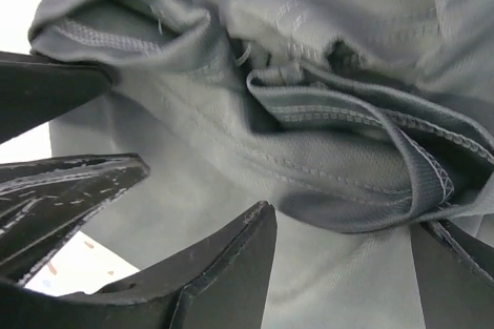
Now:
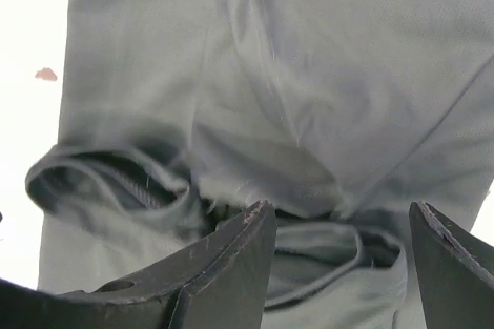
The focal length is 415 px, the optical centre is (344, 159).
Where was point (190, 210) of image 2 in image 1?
[213, 52]
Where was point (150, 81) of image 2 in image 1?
out of view
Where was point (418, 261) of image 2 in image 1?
on the gripper
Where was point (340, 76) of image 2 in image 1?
out of view
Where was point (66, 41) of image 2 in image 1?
out of view
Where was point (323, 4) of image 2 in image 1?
out of view
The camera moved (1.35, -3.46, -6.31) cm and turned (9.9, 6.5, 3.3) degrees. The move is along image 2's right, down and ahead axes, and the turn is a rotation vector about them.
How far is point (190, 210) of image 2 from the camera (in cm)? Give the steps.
Match in image 1: (213, 52)
Lens distortion: small
Corrected for the turn = (213, 52) rotated by (-9.9, -6.5, -3.3) degrees = (159, 132)
Disparity in y = 132 - 210 = -78 px
Pixels from centre = 132 - 159 = -27 px
Depth = (focal length · move down - pixels from centre · move ahead) / disparity = (415 · (-3.46) - (-27) · (-6.31)) / (-78) = (-1435.9 - 170.37) / (-78) = -1606.27 / (-78) = 20.6 cm
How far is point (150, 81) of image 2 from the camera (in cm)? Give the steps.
Match in image 1: out of view, so can't triangulate
Estimated depth ≈ 22.8 cm
